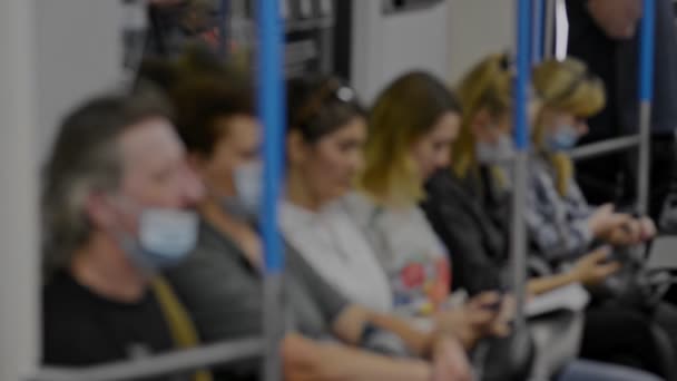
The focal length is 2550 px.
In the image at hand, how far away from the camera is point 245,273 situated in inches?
170

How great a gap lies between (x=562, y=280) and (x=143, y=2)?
161 cm

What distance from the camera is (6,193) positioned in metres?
3.91

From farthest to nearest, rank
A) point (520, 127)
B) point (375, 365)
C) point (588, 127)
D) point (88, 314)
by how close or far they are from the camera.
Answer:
point (588, 127) → point (520, 127) → point (375, 365) → point (88, 314)

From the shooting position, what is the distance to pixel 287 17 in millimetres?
7403

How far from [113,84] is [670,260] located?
405cm

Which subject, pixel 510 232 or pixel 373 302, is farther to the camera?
pixel 510 232

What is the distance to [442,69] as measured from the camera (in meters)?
6.87

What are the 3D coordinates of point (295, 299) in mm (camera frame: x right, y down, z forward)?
(-76, 193, 4546)

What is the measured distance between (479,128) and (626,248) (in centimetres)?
101

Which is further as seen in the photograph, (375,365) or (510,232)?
(510,232)

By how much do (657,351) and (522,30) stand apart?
1145 millimetres

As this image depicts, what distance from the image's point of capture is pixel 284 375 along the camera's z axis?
442 cm

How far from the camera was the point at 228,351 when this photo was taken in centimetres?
413

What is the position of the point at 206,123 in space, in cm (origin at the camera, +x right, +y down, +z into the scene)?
(-22, -11, 422)

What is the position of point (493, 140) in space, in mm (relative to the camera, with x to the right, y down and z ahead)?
(350, -112, 5751)

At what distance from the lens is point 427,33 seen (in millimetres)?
7019

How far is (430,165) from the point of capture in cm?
509

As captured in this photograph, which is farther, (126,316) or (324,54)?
(324,54)

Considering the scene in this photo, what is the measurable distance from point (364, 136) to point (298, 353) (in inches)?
23.7

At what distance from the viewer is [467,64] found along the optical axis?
6.62m

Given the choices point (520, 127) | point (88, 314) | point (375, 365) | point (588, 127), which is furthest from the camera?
point (588, 127)

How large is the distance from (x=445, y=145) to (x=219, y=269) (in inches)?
39.8
